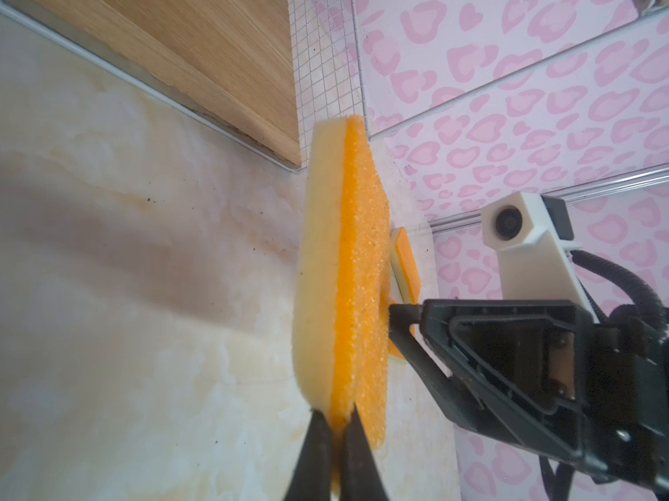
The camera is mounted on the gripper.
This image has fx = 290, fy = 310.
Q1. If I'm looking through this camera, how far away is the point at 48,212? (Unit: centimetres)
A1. Roughly 11.5 cm.

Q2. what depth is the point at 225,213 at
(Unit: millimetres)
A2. 194 mm, roughly.

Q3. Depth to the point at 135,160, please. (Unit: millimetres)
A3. That's 148 mm.

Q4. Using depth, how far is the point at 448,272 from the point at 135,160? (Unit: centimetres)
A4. Around 84.6 cm, point to point.

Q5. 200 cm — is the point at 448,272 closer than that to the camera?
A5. Yes

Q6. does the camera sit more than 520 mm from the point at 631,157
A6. Yes

